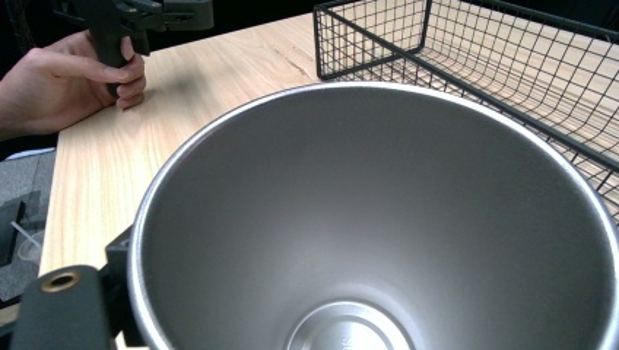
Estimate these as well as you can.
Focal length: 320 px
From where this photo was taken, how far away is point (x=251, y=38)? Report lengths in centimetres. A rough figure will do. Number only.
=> 47
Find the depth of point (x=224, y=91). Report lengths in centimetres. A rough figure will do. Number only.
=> 35
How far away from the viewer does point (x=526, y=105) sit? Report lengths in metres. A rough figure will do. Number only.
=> 0.29
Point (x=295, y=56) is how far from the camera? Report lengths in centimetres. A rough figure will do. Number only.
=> 41
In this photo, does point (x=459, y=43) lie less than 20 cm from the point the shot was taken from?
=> no
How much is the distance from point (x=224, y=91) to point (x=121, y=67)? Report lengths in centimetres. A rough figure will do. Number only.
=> 10
